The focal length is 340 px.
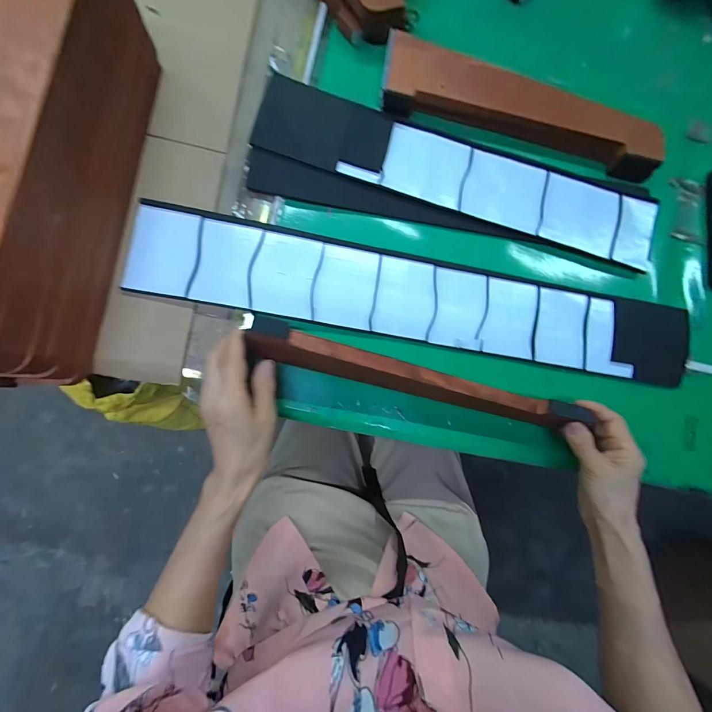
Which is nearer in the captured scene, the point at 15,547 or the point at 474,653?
the point at 474,653

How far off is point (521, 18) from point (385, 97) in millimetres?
260

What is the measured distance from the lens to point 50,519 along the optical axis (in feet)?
3.019

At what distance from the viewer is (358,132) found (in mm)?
397

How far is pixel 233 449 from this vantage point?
0.925 ft

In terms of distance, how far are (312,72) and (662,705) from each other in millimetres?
702

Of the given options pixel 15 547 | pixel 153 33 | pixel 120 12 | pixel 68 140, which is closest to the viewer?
pixel 68 140

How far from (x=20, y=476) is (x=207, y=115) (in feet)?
3.645

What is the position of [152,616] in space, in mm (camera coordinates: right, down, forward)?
(-157, 201, 264)

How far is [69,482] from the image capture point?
933mm

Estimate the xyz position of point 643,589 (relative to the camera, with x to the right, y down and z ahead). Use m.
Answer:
(0.254, 0.206, 0.302)

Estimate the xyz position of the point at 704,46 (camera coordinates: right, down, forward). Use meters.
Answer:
(0.480, -0.425, 0.471)

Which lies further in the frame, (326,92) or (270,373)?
(326,92)

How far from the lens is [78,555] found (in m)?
0.923

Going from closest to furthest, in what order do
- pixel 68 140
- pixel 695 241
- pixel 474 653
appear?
pixel 474 653 < pixel 68 140 < pixel 695 241

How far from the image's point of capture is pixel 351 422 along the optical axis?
0.372 meters

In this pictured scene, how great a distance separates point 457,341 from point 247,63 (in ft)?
1.325

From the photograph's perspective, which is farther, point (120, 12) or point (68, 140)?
point (120, 12)

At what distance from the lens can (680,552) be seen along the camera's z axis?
3.783 ft

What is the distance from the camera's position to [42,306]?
0.869ft

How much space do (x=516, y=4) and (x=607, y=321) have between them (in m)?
0.437

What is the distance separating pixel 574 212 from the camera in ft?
1.356

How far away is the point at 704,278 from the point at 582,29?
1.224 ft
